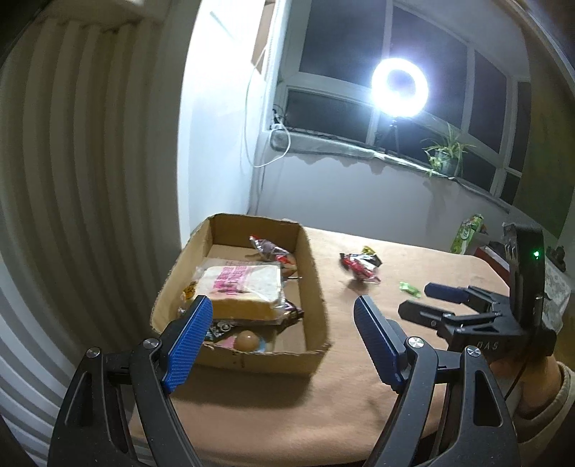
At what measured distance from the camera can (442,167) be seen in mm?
760

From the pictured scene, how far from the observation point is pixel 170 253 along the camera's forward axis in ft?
0.88

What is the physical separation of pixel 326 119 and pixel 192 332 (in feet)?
5.46

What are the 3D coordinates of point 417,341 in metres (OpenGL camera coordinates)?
(0.054, -0.041, -0.070)

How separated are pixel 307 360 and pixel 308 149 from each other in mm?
789

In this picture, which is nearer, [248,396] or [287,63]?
[248,396]

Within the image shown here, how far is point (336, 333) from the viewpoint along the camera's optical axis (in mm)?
263

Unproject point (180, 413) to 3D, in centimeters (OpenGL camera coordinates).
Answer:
(-9.7, -16.4, -14.4)

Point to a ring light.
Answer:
[400, 87]

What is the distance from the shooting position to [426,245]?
0.99 m

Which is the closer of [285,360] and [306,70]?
[285,360]

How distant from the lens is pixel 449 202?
0.87 metres

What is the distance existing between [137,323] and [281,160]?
2.423ft

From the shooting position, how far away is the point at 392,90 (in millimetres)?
716

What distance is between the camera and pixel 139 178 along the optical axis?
0.720ft

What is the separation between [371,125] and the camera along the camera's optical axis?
1402mm

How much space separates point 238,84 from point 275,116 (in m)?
0.73

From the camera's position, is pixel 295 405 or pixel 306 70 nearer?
pixel 295 405
